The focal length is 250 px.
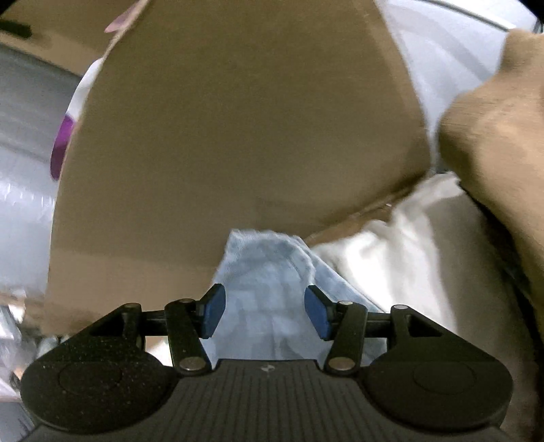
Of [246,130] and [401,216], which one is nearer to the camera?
[246,130]

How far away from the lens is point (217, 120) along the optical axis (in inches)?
4.30

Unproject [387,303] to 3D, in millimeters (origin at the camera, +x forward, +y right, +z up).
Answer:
(148, 77, -48)

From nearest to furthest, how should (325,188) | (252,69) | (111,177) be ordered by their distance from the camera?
(252,69) → (111,177) → (325,188)

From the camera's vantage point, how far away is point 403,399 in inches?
1.61

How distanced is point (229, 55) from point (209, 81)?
0.014 meters

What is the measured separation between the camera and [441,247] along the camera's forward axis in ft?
0.445

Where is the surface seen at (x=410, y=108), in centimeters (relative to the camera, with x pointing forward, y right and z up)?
(12.5, 8.7, 7.6)

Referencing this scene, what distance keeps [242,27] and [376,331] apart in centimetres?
12.2

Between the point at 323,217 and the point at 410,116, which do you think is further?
the point at 323,217

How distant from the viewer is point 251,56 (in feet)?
0.271

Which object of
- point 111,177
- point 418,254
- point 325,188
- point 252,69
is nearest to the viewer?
point 252,69

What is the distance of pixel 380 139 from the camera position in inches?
5.71

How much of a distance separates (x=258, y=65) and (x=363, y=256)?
0.139 metres

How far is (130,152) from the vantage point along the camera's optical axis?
109 mm

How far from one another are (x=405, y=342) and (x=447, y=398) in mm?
26

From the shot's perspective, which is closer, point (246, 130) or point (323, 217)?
point (246, 130)

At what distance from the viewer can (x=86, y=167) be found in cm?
10.3

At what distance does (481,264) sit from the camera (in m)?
0.116

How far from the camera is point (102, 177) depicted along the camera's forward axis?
0.115 m

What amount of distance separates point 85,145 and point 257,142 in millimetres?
90

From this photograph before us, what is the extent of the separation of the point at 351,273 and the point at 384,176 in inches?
3.25

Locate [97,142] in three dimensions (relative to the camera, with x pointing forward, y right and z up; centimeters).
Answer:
(9.4, -8.3, 4.3)
